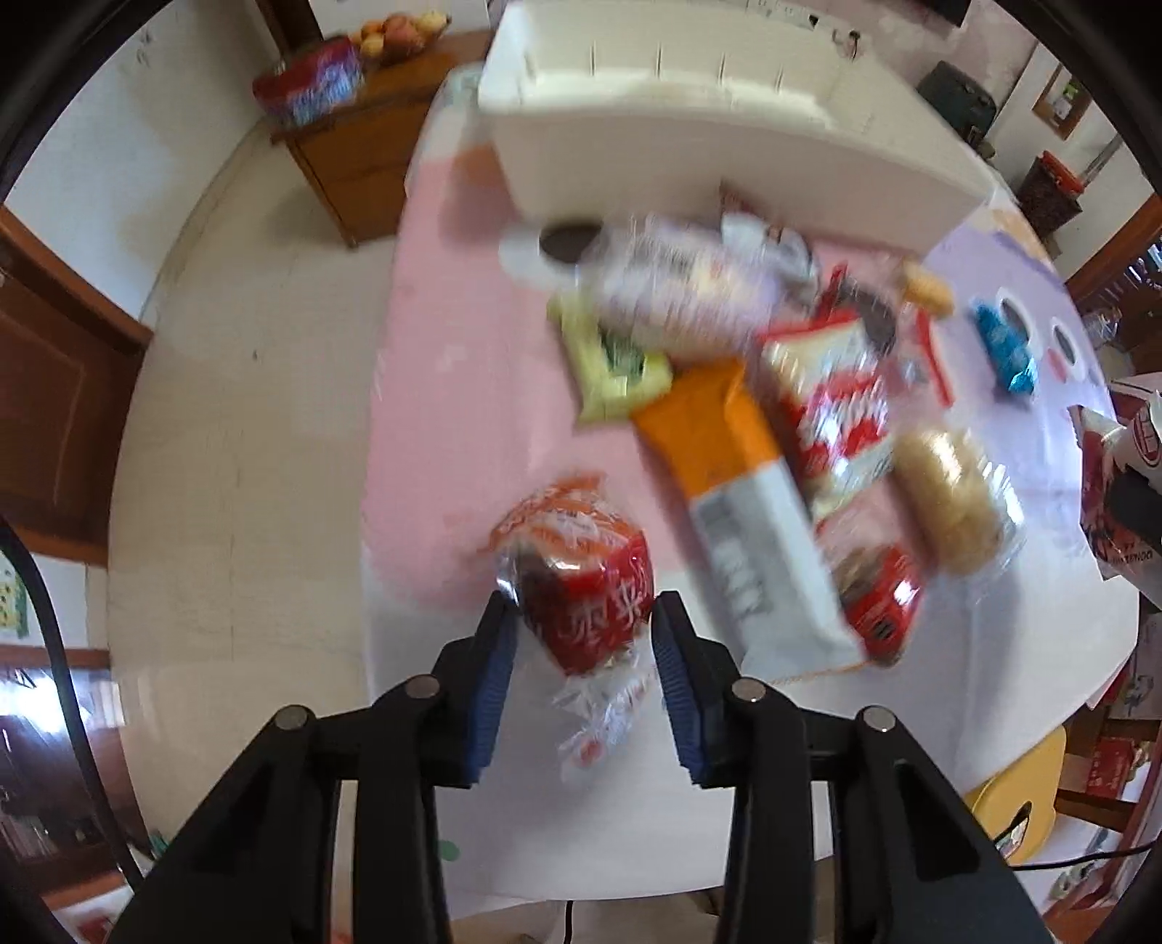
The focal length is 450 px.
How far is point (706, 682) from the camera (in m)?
0.08
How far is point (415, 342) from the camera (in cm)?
21.0
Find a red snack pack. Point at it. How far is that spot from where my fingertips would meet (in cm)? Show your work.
Where the fingertips would meet: pixel (577, 609), depth: about 13.1 cm
Red snack pack: pixel (574, 562), depth: about 11.0 cm
Ahead = object depth - fingertip depth = 11.0 - 13.1 = -2.1 cm
Right of the fingertips: about -0.1 cm
Down from the fingertips: about -1.7 cm
Distance = sqrt(ahead^2 + right^2 + down^2) = sqrt((-2.1)^2 + (-0.1)^2 + (-1.7)^2) = 2.7 cm
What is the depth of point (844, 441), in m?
0.16
